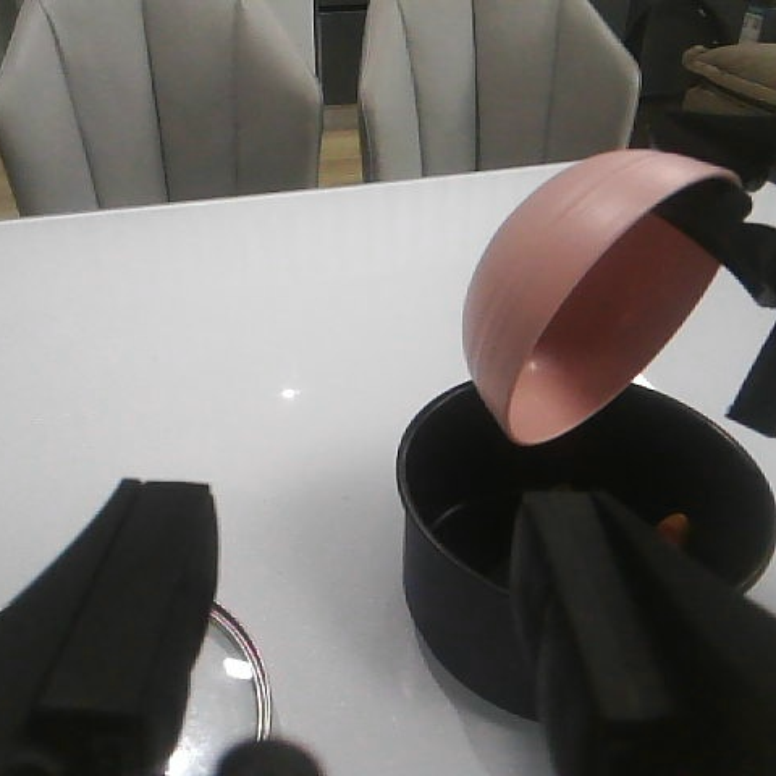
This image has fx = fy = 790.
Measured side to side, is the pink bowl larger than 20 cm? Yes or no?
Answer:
No.
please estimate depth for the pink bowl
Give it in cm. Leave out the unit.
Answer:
27.6
